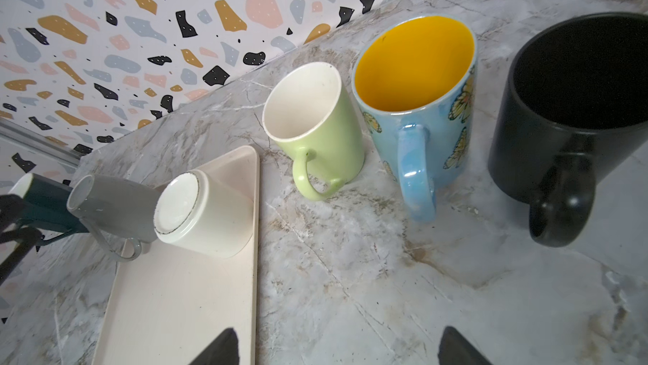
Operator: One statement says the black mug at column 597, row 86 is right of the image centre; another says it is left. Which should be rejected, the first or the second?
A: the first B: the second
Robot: B: the second
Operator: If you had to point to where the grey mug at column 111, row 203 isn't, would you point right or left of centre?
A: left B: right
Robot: B: right
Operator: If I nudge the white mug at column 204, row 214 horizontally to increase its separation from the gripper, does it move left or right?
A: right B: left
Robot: B: left
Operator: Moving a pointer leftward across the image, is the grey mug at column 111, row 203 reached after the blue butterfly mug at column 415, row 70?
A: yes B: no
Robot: A: yes
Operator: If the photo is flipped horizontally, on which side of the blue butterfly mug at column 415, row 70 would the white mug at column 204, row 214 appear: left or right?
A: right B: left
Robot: A: right
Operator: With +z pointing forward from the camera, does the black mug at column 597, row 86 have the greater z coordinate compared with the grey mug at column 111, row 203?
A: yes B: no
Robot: B: no
